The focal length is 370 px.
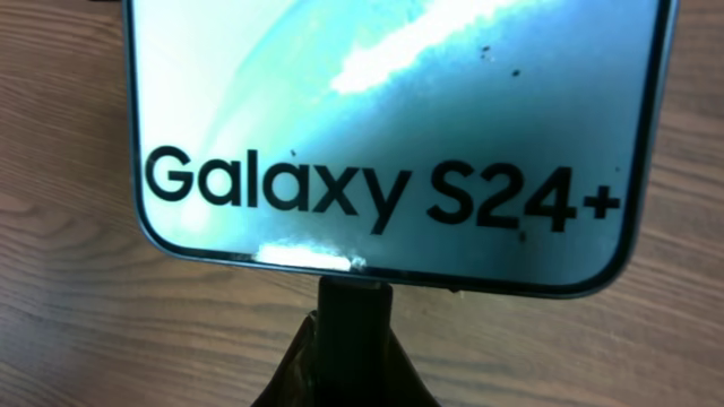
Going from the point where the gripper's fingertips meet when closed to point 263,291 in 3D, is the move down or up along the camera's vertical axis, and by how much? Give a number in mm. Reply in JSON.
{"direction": "down", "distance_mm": 24}

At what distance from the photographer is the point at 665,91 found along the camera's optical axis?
203 millimetres

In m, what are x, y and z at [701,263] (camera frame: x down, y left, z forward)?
(0.032, -0.180, 0.190)

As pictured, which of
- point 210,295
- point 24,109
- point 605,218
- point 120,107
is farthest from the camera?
point 24,109

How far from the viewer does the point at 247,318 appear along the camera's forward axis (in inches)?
9.46

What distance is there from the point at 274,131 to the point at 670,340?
0.236 meters

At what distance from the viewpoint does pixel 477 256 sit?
5.3 centimetres

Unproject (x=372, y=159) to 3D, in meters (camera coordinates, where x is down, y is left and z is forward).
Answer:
(-0.006, -0.002, 0.052)

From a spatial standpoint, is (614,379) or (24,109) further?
(24,109)

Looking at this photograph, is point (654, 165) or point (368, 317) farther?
point (654, 165)

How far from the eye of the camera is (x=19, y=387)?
0.896 ft

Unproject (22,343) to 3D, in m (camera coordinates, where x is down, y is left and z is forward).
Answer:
(0.107, 0.256, 0.277)

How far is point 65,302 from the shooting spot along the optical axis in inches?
10.74

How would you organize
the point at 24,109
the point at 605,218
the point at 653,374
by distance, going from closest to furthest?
1. the point at 605,218
2. the point at 653,374
3. the point at 24,109

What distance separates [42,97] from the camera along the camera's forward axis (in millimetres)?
300

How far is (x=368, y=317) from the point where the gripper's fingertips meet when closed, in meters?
0.032

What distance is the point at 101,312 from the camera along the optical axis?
0.265 m

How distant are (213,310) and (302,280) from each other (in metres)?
0.067

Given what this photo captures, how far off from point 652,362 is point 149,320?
307 millimetres

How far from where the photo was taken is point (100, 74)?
0.290 metres

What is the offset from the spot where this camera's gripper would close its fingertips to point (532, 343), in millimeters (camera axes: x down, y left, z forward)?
(44, -97, 108)

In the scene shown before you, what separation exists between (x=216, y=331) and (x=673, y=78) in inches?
12.39

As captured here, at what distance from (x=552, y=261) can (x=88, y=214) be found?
324 millimetres

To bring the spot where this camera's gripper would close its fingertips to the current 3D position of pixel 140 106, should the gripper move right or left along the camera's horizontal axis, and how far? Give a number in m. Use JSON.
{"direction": "left", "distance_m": 0.033}

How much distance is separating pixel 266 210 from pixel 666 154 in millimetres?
234

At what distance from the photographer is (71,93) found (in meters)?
0.294

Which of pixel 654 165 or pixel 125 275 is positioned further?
pixel 125 275
